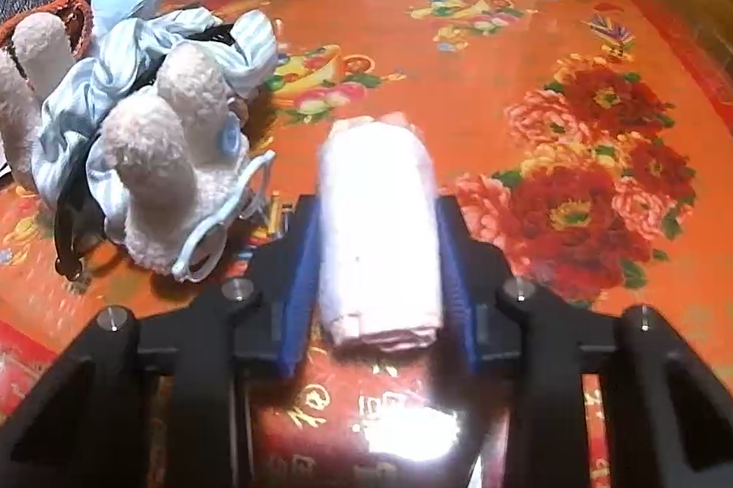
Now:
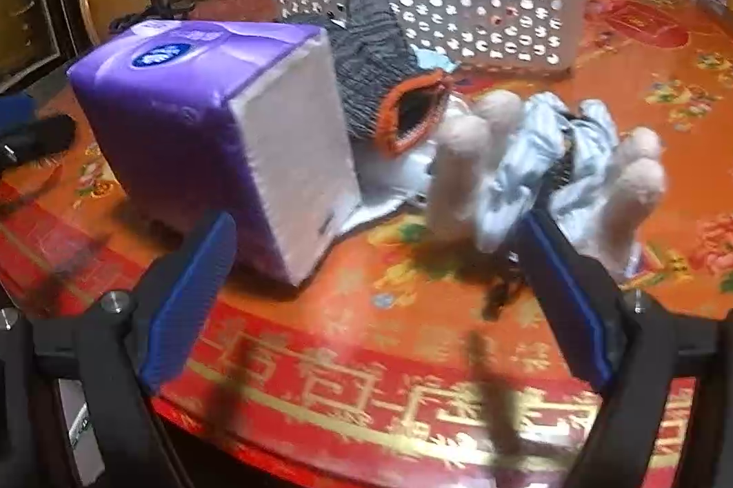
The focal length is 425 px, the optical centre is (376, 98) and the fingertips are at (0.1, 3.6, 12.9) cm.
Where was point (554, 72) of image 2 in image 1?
out of view
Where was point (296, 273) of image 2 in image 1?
out of view
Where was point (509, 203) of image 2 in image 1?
[63, 152]
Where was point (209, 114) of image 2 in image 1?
out of view
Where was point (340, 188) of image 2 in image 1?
out of view
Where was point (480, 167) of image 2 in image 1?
[18, 110]
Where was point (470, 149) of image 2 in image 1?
out of view
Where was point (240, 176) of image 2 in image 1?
out of view
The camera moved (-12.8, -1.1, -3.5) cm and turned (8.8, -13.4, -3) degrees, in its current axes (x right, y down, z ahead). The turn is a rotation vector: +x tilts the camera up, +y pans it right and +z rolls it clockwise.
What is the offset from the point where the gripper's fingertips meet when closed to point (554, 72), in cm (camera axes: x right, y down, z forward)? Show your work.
Same point in image 1: out of view, so can't triangulate
Depth ≈ 33.1 cm
Right of the camera ≈ 14.8 cm
Down from the camera ≈ -2.2 cm
From the fingertips = (right, down, depth) − fingertips = (14.8, -2.2, 33.1) − (0.1, 3.6, 12.9) = (14.7, -5.8, 20.2) cm
Between the fingers? no
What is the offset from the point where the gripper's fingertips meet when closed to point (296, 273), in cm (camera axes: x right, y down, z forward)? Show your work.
Same point in image 1: out of view, so can't triangulate
Depth ≈ 16.7 cm
Right of the camera ≈ -3.4 cm
Down from the camera ≈ 7.4 cm
From the fingertips = (right, down, depth) − fingertips = (-3.4, 7.4, 16.7) − (0.1, 3.6, 12.9) = (-3.5, 3.8, 3.8) cm
Between the fingers? no
